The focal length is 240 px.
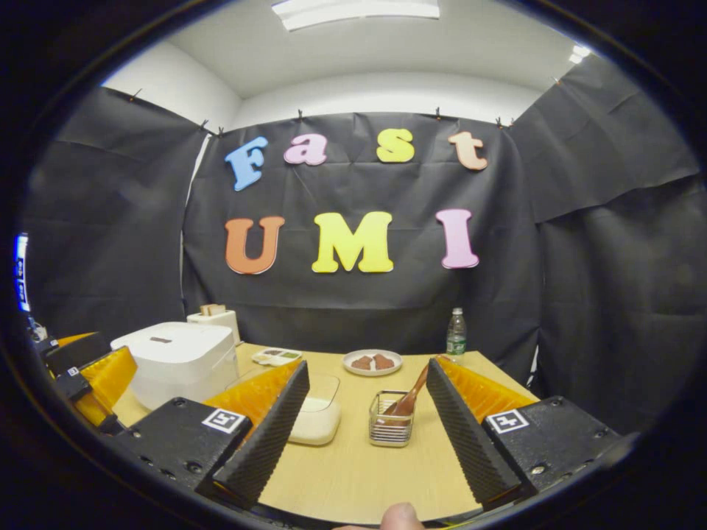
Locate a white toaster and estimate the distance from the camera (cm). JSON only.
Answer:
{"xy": [214, 318], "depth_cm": 76.9}

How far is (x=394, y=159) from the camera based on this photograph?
1077 mm

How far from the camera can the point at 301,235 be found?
107.1cm

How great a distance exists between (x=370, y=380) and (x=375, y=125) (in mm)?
1388

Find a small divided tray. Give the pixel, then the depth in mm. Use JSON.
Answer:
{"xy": [275, 356], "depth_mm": 789}

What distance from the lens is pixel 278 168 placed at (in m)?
1.127

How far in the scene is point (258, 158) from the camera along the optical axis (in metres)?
1.137

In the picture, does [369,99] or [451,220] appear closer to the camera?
[451,220]

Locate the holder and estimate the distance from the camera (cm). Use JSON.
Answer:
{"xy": [391, 427], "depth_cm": 30.5}

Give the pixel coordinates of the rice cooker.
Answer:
(177, 361)

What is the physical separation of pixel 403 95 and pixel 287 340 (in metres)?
1.899

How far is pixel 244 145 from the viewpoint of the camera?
1162 mm

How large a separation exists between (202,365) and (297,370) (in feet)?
1.099

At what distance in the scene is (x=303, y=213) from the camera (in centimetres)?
108.3

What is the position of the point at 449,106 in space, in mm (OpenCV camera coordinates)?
(632, -1251, 1155)

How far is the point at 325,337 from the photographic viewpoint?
0.990m

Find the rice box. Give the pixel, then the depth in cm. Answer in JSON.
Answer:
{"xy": [317, 416], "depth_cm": 30.8}

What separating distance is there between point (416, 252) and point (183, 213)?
1282mm

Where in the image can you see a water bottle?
(456,335)

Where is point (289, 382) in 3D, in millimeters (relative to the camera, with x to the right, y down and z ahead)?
(-36, 73, 111)

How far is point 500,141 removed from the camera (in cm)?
99.5

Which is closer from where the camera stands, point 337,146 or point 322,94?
point 337,146

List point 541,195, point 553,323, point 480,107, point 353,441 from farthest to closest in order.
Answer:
point 480,107 > point 541,195 > point 553,323 > point 353,441
